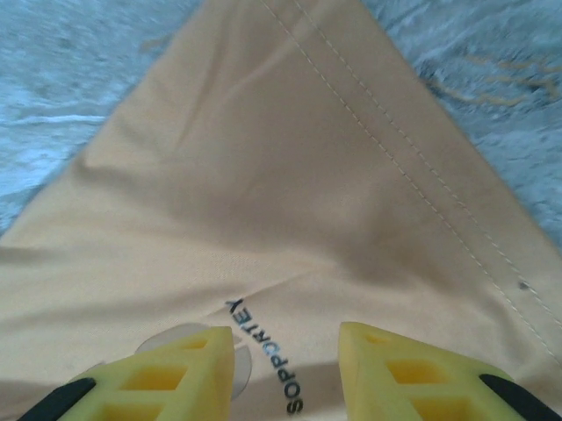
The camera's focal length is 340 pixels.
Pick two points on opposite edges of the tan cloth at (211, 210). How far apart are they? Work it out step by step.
Physical span ≈ 17.8 cm
Edges: (26, 210), (522, 210)
Span in pixels = 522 - 26 = 496 px
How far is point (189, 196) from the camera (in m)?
0.119
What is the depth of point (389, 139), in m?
0.097
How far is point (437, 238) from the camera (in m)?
0.100
